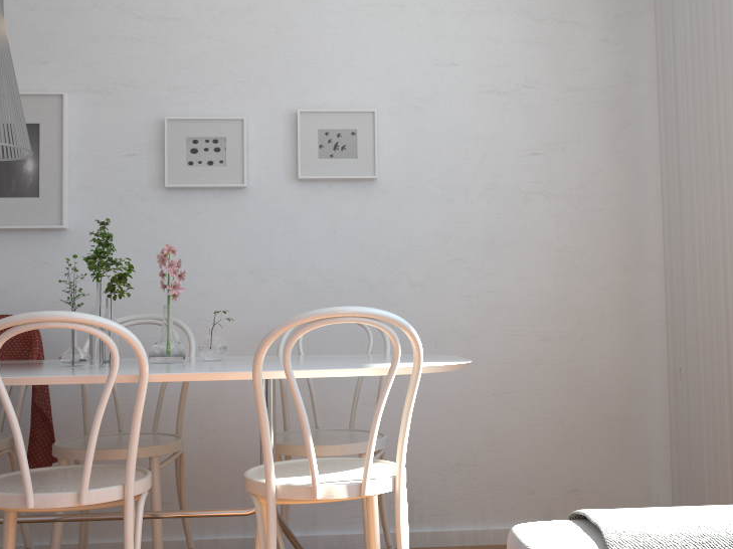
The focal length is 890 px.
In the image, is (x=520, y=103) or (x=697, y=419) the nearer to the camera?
(x=697, y=419)

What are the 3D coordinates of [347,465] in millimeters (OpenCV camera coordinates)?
(-49, 496, 2328)

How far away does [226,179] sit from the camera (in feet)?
11.4

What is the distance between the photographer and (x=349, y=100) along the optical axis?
3553mm

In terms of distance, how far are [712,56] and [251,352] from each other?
198 cm

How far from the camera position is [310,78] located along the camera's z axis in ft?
11.6

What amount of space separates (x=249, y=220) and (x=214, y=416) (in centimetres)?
77

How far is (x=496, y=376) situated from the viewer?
11.6ft

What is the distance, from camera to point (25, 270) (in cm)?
346

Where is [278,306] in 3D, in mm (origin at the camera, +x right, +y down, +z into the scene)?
(-346, 124, 3501)

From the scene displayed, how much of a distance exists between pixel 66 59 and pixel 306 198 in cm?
108

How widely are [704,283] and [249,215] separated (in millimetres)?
1708

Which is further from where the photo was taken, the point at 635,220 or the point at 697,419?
the point at 635,220

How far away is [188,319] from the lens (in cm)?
348

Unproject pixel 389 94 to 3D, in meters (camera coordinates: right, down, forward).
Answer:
(0.09, -0.72, 3.56)

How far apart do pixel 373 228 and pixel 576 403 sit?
107cm

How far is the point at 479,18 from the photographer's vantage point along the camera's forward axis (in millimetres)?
3596

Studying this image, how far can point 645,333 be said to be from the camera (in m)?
3.57

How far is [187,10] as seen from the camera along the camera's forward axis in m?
3.54

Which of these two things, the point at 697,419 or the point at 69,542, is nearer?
the point at 697,419

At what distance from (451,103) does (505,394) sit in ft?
3.89
